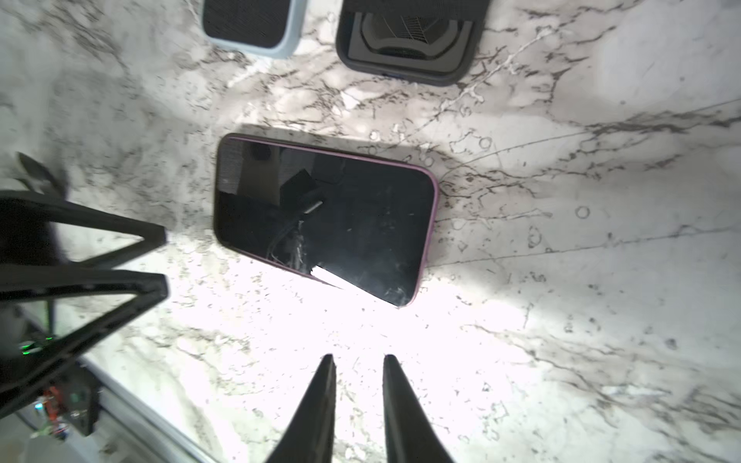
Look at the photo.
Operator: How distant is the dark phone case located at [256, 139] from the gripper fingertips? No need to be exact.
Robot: The gap is 6 inches.
